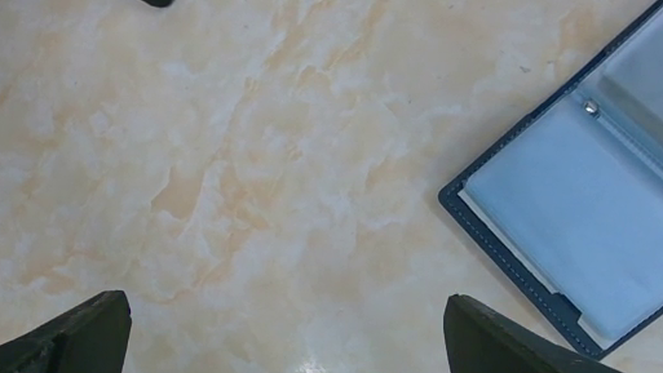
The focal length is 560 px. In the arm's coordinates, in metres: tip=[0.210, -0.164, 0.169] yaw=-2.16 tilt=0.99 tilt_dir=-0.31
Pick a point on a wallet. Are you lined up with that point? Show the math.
Wallet: at (654, 167)
Going straight down, the gripper lands at: (396, 291)
Gap right in the picture ≈ 0.115 m
Gap up in the picture ≈ 0.055 m
Picture right, in the arm's axes = (cos(yaw), sin(yaw)) = (cos(-2.16), sin(-2.16)) = (-0.556, -0.831)
Picture up, in the arm's axes = (-sin(yaw), cos(yaw)) = (0.831, -0.556)
Move = gap right × picture right + gap up × picture up = 0.115 × (-0.556, -0.831) + 0.055 × (0.831, -0.556) = (-0.018, -0.126) m
New position = tip + move = (0.210, -0.164) + (-0.018, -0.126) = (0.192, -0.290) m
Length of the move = √((-0.018)² + (-0.126)²) = 0.127 m
Lined up (within 0.02 m)? 0.127 ≥ 0.02, so no
